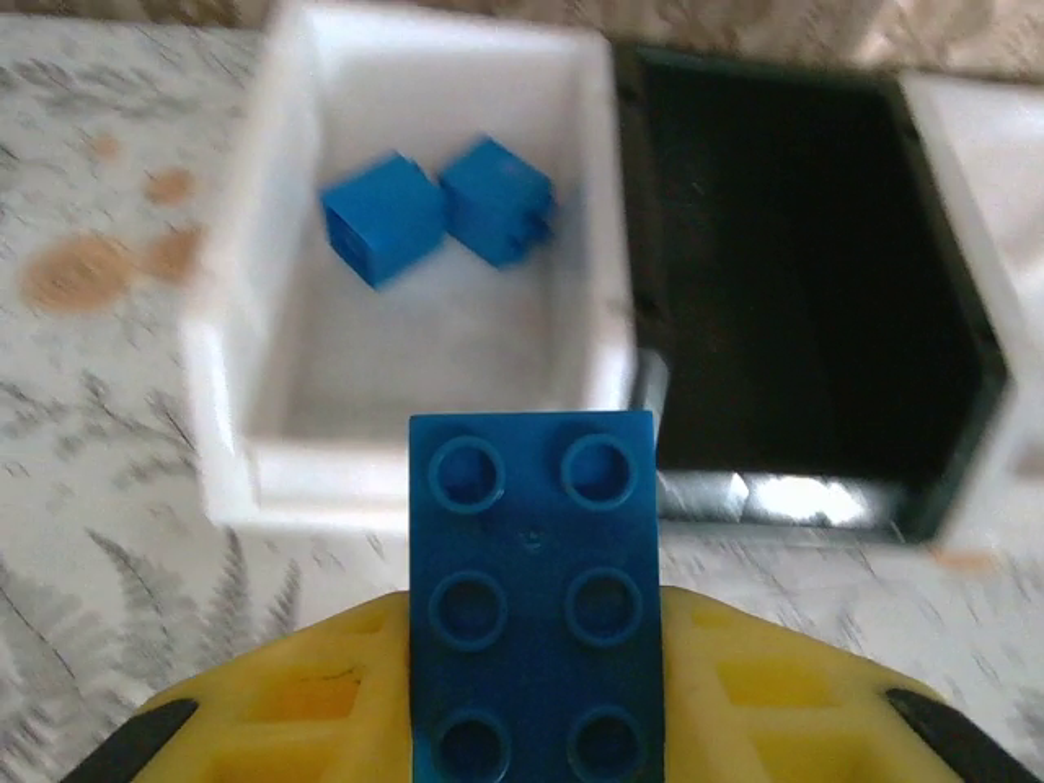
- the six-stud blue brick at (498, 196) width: 4.8 cm.
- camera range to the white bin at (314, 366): 24.6 cm.
